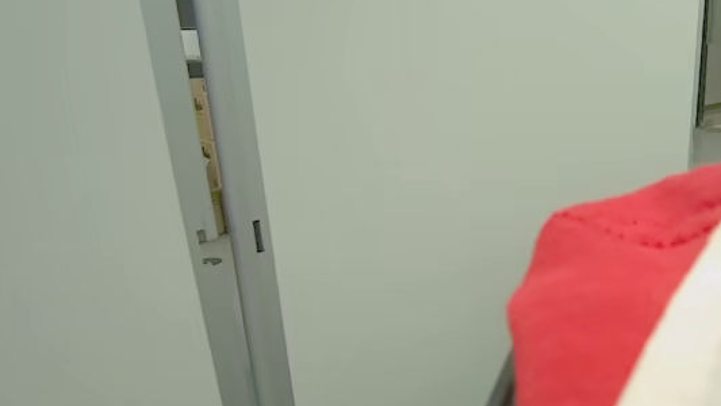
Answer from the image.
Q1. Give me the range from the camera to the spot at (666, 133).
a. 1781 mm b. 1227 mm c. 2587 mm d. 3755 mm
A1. b. 1227 mm

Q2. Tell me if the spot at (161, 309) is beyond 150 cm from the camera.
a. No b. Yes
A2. a. No

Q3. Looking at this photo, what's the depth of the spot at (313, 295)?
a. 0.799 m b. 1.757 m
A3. a. 0.799 m

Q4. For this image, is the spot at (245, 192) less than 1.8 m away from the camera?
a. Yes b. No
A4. a. Yes

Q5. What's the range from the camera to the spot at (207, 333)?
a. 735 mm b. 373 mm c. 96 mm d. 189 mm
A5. a. 735 mm

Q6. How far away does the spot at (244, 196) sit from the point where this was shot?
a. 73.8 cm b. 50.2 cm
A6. a. 73.8 cm

